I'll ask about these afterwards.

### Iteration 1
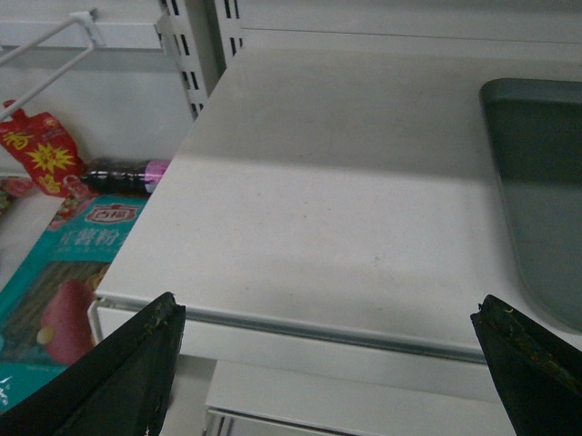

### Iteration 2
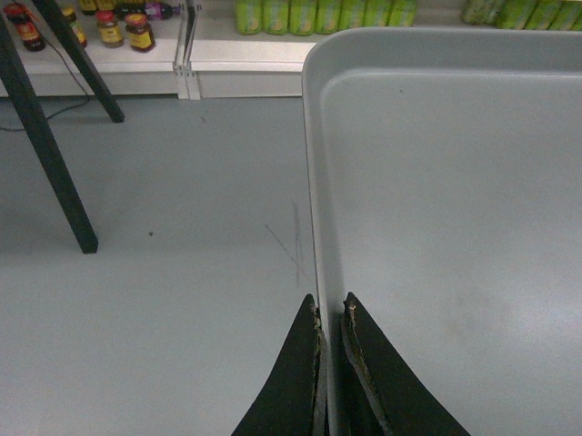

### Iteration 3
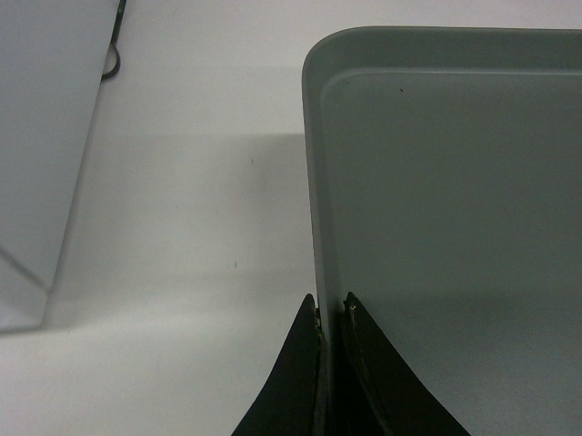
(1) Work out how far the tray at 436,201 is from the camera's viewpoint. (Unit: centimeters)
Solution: 12.7cm
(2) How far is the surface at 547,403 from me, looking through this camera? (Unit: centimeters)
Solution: 9.6cm
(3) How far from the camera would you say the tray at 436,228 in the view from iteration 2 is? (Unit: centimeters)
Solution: 11.9cm
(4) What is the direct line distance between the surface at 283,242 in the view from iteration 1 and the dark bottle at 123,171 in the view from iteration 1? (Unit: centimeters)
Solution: 45.1cm
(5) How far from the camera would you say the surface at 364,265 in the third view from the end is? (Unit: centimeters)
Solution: 24.4cm
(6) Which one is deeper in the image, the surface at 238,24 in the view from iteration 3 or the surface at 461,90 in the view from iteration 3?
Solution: The surface at 238,24 in the view from iteration 3
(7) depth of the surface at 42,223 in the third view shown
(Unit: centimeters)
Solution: 15.6cm
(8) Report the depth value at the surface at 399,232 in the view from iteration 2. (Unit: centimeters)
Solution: 11.9cm
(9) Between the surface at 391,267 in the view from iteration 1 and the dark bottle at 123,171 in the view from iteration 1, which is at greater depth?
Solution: The dark bottle at 123,171 in the view from iteration 1
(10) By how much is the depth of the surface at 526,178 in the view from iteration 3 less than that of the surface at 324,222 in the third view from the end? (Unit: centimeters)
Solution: 13.5cm
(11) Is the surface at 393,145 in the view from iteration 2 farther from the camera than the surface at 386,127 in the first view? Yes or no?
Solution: No
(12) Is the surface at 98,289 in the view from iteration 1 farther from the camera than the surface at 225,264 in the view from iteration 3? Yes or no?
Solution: Yes
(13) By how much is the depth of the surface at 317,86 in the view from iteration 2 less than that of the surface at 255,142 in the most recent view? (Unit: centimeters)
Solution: 8.0cm
